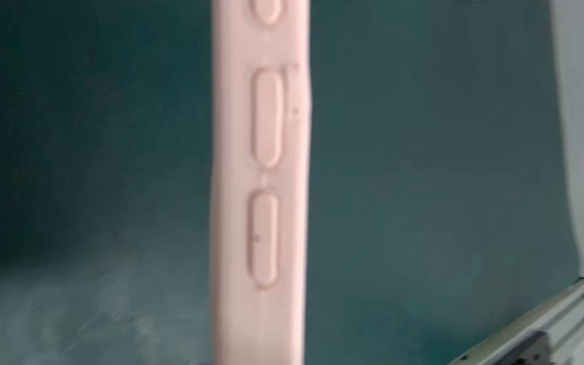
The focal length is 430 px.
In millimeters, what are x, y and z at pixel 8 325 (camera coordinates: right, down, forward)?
(-111, 52, 163)

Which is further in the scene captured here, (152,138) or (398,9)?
(398,9)

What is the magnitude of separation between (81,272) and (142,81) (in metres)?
0.086

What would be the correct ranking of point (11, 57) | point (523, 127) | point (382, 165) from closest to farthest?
point (11, 57) < point (382, 165) < point (523, 127)

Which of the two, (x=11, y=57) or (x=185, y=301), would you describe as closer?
(x=11, y=57)

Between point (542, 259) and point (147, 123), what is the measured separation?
526 millimetres

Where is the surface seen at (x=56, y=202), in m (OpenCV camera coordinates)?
(-0.099, 0.008, 0.175)

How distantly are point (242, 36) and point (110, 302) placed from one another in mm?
173

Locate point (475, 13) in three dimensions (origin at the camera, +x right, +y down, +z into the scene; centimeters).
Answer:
(18.8, -16.5, 46.1)

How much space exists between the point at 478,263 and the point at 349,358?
0.653 ft

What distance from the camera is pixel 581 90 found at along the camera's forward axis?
656mm

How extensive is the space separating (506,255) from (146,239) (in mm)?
412

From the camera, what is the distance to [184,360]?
0.217m

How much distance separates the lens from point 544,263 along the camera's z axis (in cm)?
56.0

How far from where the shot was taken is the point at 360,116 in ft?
1.056

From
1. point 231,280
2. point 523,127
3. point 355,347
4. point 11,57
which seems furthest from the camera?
point 523,127

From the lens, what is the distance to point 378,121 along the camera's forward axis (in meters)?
0.338

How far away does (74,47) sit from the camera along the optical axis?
180 mm

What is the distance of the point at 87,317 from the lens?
185 millimetres

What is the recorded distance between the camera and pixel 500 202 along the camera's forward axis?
19.09 inches

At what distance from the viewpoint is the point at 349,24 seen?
316 mm

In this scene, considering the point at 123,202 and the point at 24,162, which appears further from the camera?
the point at 123,202

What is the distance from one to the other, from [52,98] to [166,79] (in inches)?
2.19
